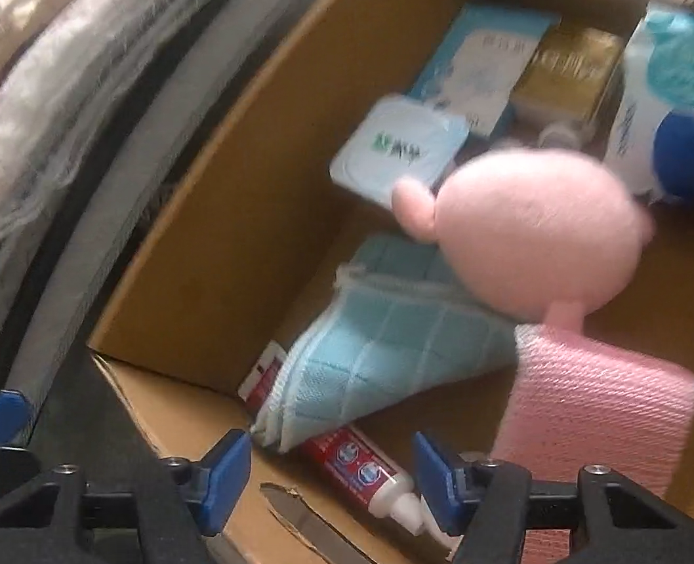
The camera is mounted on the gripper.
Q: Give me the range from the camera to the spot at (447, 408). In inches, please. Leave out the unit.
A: 9.6
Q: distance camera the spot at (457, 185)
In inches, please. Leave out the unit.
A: 8.6
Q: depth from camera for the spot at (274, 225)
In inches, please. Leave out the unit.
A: 11.5
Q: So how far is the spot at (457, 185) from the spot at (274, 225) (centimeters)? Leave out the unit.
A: 12.1
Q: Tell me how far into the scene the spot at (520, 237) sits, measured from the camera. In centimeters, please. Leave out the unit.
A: 20.4
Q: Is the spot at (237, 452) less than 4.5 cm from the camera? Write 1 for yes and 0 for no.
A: 0
